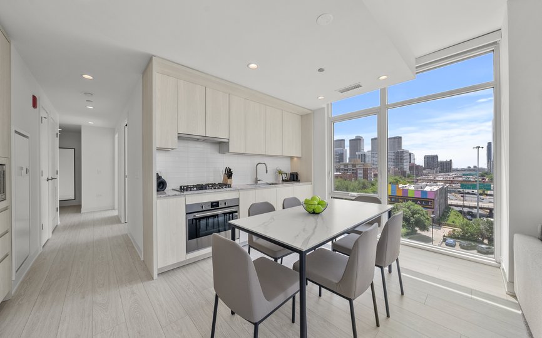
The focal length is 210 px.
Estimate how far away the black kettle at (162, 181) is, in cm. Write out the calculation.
Opposite edges: (157, 172), (158, 192)
Real span ≈ 25.5 cm
Span in the image = sqrt((158 - 157)^2 + (192 - 172)^2) = 20 px
Depth = focal length * real span / span in the image = 210 * 25.5 / 20 = 267.8 cm
